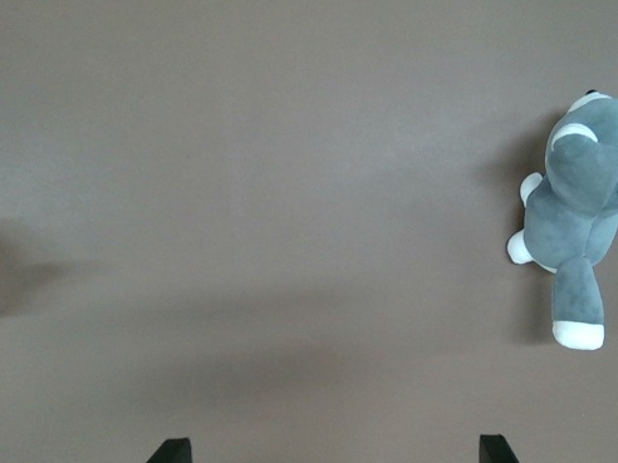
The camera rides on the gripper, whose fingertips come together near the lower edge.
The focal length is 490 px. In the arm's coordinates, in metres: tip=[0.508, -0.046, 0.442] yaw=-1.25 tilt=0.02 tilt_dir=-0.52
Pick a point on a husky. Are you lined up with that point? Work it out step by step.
Husky: at (592, 208)
Going straight down, the gripper lands at: (352, 276)
Error right in the picture: about 0.248 m
Error up in the picture: about 0.081 m
Picture right, in the arm's axes = (cos(yaw), sin(yaw)) = (cos(-1.25), sin(-1.25)) = (0.315, -0.949)
Picture up, in the arm's axes = (-sin(yaw), cos(yaw)) = (0.949, 0.315)
Move = error right * picture right + error up * picture up = 0.248 * (0.315, -0.949) + 0.081 * (0.949, 0.315) = (0.155, -0.210) m
Goal = tip + move = (0.508, -0.046) + (0.155, -0.210) = (0.663, -0.256) m
Distance to move = sqrt(0.155^2 + (-0.210)^2) = 0.261 m
Lined up (within 0.02 m)? 0.261 >= 0.02, so no
